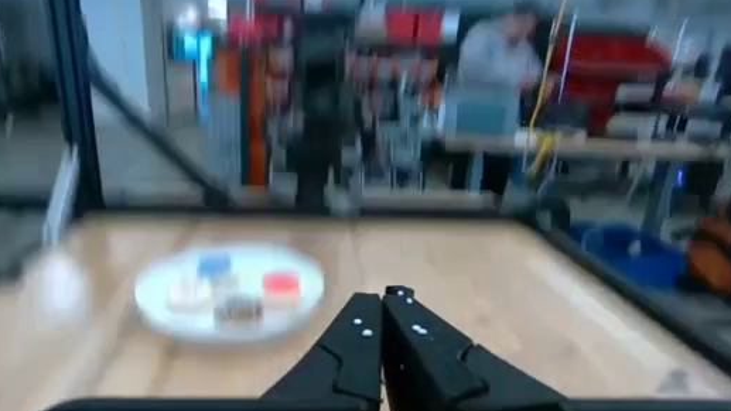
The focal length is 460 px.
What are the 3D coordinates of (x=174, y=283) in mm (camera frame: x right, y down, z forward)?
(-202, 82, 466)

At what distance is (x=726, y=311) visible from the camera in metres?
2.249

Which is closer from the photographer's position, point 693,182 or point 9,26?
point 693,182

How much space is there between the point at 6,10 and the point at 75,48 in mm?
4445

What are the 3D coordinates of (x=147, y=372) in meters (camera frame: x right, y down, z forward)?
(-0.173, 0.133, 0.345)

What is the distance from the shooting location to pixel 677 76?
3.449 m

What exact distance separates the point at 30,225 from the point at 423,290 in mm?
620

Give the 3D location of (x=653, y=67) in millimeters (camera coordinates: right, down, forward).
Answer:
(1972, -947, 3303)

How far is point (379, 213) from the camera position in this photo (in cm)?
78.0

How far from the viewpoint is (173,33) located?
12.829 feet

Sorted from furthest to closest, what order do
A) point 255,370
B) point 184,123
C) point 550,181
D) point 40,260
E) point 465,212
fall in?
point 184,123, point 550,181, point 465,212, point 40,260, point 255,370

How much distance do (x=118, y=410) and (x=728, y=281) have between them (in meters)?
2.946

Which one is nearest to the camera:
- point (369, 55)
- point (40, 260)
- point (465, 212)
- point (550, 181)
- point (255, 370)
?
point (255, 370)

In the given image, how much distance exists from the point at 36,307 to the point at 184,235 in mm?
232

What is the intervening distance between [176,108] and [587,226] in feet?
11.356

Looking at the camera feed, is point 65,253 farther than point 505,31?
No

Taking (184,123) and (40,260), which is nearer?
(40,260)

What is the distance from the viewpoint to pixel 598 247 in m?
2.509

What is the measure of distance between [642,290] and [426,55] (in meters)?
2.115

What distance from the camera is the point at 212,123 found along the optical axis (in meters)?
2.614

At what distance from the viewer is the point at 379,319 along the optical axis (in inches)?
3.36

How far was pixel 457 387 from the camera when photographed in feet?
0.199

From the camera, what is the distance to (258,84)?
248.1 centimetres
